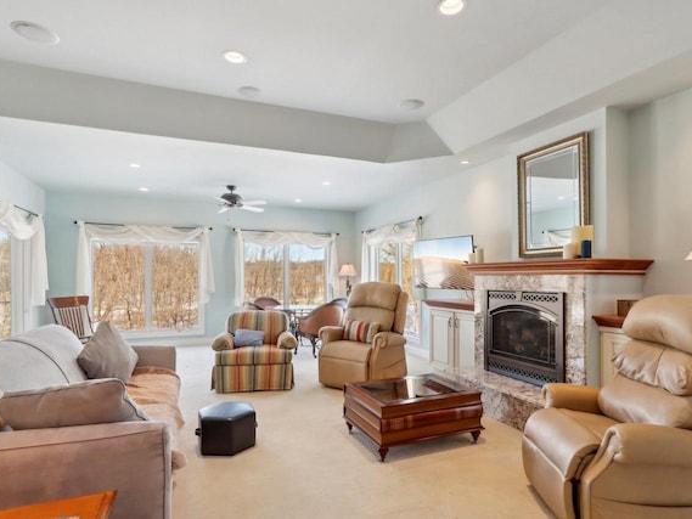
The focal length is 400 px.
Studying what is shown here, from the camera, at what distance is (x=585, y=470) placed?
5.81 feet

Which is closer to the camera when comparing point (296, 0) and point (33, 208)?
point (296, 0)

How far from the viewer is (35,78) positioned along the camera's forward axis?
131 inches

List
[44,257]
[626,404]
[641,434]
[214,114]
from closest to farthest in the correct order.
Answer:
[641,434] < [626,404] < [214,114] < [44,257]

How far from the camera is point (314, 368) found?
17.6 feet

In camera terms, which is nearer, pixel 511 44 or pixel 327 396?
pixel 511 44

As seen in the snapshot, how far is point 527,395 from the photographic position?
10.3 feet

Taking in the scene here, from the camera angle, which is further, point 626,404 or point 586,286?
point 586,286

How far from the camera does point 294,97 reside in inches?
150

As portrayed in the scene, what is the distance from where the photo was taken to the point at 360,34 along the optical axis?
110 inches

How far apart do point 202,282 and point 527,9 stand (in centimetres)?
644

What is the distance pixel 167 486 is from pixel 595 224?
11.2 feet

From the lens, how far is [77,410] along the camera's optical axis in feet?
5.34

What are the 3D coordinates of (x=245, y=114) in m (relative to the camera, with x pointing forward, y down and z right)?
(3.98, -1.42, -0.98)

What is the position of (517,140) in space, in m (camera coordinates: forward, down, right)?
(3.96, -1.19, 1.72)

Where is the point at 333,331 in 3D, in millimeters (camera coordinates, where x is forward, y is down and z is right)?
(4677, 833, -135)

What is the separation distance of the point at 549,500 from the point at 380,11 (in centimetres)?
295

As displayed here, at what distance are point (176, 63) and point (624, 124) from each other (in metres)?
3.63

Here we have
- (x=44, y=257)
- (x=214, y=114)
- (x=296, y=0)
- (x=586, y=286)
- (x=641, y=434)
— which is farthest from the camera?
(x=44, y=257)

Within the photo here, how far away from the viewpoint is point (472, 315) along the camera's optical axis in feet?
14.2

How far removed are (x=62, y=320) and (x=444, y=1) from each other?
537cm

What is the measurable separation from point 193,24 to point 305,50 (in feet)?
2.52

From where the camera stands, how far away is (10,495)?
1.41 m
